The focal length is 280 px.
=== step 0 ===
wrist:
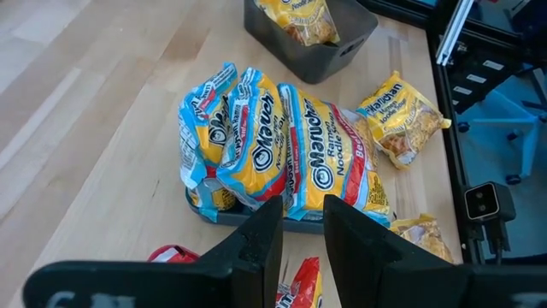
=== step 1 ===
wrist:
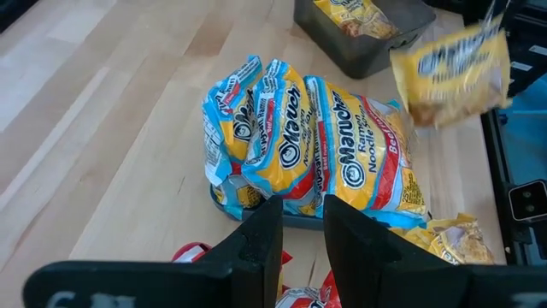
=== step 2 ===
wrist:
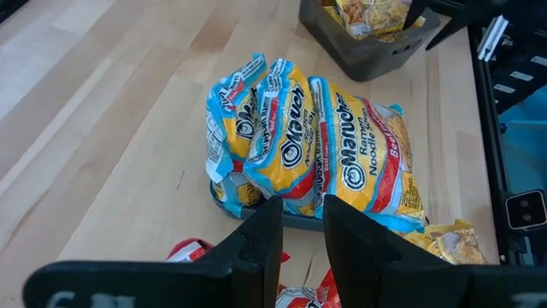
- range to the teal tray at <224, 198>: 24.4cm
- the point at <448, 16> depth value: 57.2cm
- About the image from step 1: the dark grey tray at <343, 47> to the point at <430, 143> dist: 18.9cm
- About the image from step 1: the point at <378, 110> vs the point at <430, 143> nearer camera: the point at <378, 110>
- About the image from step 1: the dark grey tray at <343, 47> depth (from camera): 40.8cm
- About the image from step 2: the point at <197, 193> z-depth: 31.2cm
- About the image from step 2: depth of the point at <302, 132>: 21.4cm
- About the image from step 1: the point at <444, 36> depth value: 52.8cm
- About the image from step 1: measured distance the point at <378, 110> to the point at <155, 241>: 26.1cm
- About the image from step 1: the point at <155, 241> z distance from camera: 28.5cm
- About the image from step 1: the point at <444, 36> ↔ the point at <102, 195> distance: 62.6cm
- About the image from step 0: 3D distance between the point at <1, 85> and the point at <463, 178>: 64.2cm
